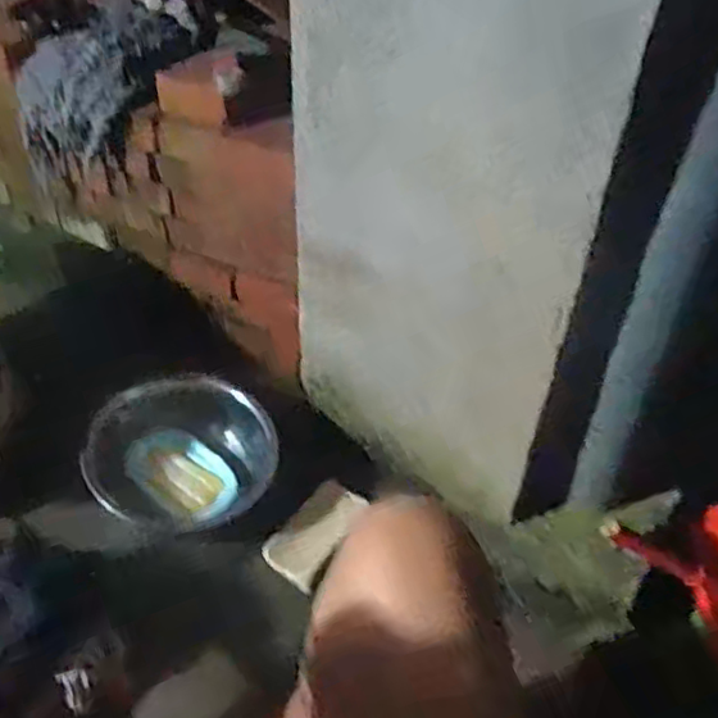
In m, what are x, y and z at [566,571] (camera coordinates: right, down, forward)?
(0.242, 0.250, 0.927)

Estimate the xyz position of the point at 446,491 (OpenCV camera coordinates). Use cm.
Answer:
(10.6, 16.3, 95.7)

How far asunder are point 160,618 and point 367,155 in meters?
0.510

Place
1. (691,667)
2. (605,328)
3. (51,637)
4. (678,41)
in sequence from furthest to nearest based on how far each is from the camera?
1. (691,667)
2. (605,328)
3. (51,637)
4. (678,41)

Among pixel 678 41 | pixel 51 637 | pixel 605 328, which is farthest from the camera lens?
pixel 605 328

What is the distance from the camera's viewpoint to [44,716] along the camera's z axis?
0.641 metres

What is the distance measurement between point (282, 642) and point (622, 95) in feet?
1.983

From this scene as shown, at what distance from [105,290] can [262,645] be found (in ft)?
2.011

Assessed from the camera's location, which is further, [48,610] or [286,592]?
[286,592]

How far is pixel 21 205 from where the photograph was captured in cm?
107.5

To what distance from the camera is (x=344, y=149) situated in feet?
2.465

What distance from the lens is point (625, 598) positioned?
0.889m

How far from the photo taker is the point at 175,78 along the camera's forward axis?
82.3 centimetres

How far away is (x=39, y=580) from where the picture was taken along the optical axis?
708 mm

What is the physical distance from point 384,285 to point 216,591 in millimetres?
377

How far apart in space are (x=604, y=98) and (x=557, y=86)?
0.039 metres

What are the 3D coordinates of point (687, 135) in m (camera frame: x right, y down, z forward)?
(0.265, -0.181, 0.651)

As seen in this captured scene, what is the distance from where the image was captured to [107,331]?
3.844 feet

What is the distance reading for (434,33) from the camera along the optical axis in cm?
64.7

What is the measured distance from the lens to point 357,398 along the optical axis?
941 millimetres

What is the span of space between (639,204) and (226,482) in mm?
534

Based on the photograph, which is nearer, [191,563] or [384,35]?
[384,35]
